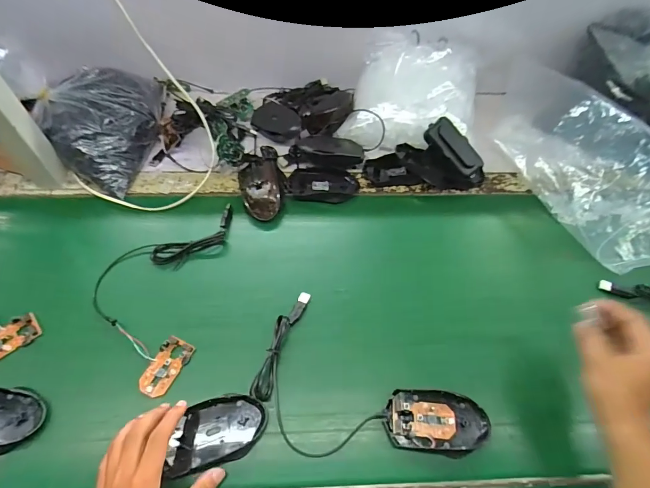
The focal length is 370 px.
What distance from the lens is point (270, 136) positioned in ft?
2.226

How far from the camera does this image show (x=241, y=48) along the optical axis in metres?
0.777

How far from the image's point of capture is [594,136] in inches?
21.34

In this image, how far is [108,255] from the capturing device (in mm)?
592

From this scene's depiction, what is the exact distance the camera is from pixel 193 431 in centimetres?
44.4

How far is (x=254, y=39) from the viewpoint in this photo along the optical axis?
0.780 metres

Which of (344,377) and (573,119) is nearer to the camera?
(573,119)

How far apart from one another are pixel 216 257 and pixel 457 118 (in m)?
0.461

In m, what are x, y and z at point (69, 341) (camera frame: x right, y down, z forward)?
(-0.371, 0.142, 0.544)

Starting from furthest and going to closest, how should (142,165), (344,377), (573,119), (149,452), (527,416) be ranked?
(344,377)
(142,165)
(573,119)
(527,416)
(149,452)

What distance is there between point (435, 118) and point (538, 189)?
21.1 centimetres

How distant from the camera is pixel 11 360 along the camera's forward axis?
0.504 metres

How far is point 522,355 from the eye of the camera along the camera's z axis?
538 millimetres

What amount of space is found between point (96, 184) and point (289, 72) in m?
0.460

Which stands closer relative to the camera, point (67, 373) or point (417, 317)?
point (67, 373)

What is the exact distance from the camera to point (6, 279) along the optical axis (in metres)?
0.555

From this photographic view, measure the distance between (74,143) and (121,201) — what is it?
0.351ft

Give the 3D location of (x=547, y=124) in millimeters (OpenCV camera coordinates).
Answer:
(390, -210, 657)

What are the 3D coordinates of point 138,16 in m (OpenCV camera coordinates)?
(-0.334, -0.408, 0.671)

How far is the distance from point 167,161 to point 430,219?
1.589 ft

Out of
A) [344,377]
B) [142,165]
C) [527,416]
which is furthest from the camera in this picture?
[344,377]

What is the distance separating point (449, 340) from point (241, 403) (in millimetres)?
379

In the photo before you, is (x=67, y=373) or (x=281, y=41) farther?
(x=281, y=41)
